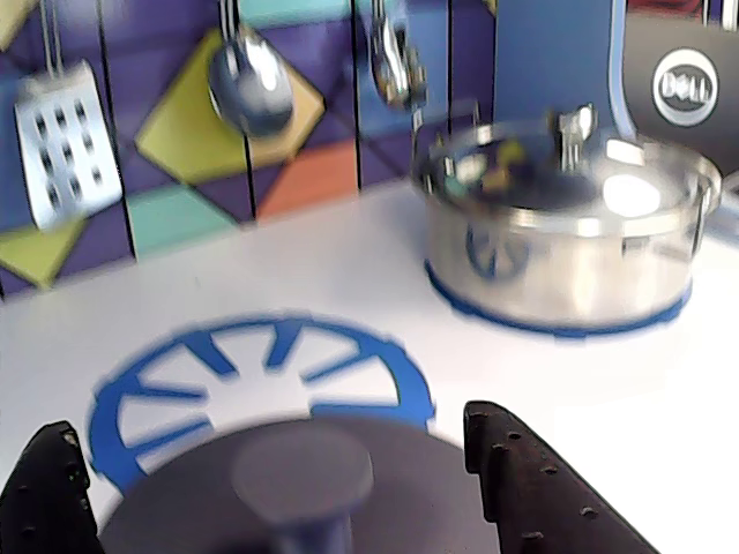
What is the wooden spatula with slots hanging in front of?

It's metallic, not wooden; a colorful patterned wall

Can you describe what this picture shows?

A robot gripper is over a dark, round object with a knob on a white toy-like stovetop with blue burner shapes, with a shiny metal pot and hanging utensils against a colorful patterned wall.

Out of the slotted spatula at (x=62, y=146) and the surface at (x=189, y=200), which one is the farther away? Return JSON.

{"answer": "surface at (x=189, y=200)"}

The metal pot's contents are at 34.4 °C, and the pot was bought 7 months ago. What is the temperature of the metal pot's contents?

34.4 °C

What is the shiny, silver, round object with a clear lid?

A cooking pot

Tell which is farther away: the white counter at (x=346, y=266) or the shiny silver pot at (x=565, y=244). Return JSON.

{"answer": "white counter"}

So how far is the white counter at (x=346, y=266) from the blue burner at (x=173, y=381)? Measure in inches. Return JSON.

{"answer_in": 3.7}

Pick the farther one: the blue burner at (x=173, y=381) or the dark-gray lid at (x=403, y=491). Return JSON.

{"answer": "blue burner"}

